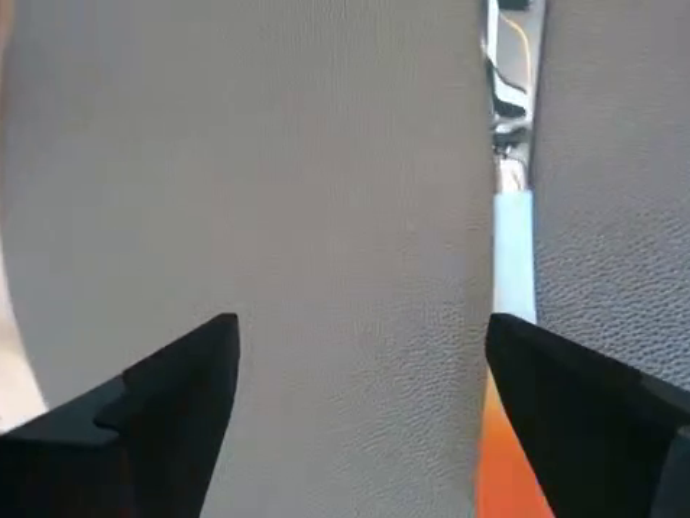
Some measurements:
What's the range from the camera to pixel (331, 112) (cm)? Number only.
16.3
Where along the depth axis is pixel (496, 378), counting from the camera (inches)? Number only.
4.1
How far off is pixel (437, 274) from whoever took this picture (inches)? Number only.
5.8
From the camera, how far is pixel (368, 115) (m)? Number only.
0.157
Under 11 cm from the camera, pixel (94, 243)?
No
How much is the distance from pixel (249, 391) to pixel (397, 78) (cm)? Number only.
12.6
